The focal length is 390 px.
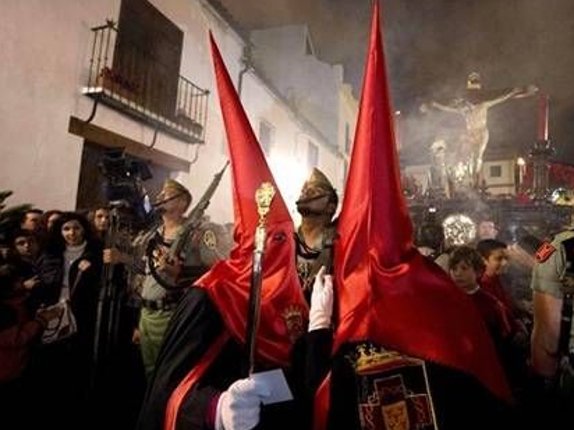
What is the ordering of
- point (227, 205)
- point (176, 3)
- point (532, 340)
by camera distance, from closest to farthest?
point (532, 340), point (176, 3), point (227, 205)

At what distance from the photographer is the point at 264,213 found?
2031 mm

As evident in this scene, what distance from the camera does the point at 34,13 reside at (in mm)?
7918

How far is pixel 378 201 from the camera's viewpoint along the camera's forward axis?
71.7 inches

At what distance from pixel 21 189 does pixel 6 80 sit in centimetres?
194

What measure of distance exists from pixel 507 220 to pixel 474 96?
451 centimetres

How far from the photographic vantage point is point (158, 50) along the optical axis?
435 inches

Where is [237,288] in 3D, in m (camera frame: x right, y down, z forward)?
(-0.26, 0.40, 2.15)

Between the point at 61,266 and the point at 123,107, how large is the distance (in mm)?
5454

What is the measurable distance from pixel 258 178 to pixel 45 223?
184 inches

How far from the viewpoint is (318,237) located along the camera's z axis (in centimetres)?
337

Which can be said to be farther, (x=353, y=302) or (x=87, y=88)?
(x=87, y=88)

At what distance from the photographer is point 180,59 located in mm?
11949

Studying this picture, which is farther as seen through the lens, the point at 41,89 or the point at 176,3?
the point at 176,3

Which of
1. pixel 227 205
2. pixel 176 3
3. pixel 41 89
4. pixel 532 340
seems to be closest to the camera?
pixel 532 340

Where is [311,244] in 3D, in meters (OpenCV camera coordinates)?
(0.22, 0.25, 3.36)

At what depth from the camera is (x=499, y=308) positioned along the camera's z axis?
3.67 m

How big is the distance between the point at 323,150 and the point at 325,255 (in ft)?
71.4

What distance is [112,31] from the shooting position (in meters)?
9.67

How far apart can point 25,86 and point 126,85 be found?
91.1 inches

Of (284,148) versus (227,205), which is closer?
(227,205)

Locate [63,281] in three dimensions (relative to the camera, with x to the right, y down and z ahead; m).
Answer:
(-2.65, 0.80, 4.98)

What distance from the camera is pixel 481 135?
11559 millimetres
